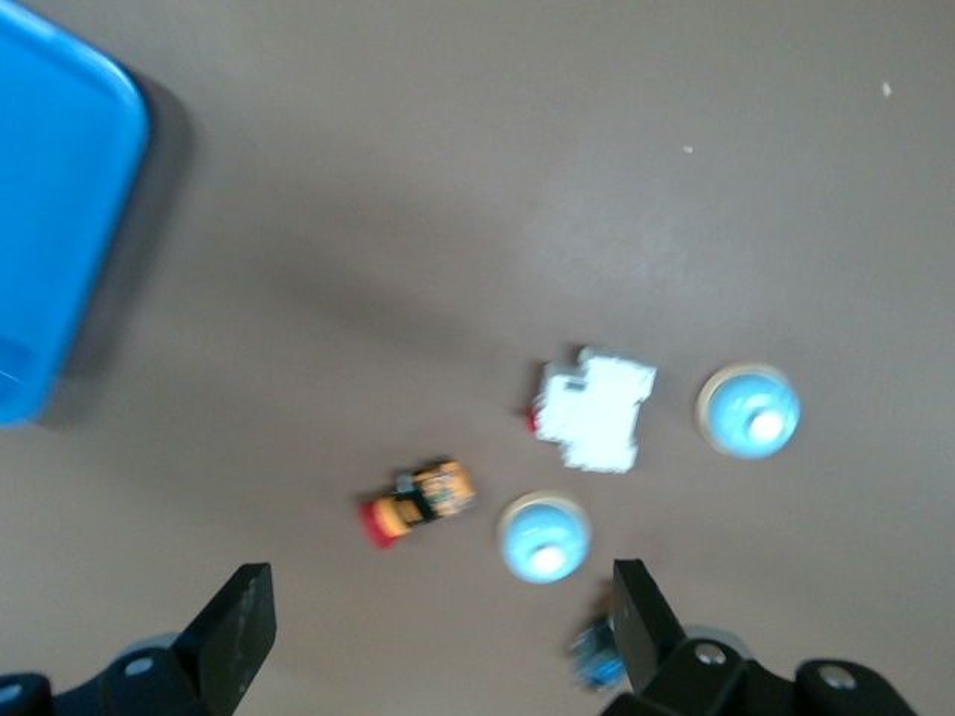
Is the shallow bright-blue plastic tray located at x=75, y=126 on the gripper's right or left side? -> left
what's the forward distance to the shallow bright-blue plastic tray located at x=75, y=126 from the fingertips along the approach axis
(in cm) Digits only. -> 23.8
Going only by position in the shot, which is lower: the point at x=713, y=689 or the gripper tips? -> the point at x=713, y=689
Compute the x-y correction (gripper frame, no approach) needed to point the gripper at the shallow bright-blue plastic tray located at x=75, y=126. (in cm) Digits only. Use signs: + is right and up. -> (-25.4, 18.8)
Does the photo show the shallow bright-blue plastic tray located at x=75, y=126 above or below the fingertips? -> above
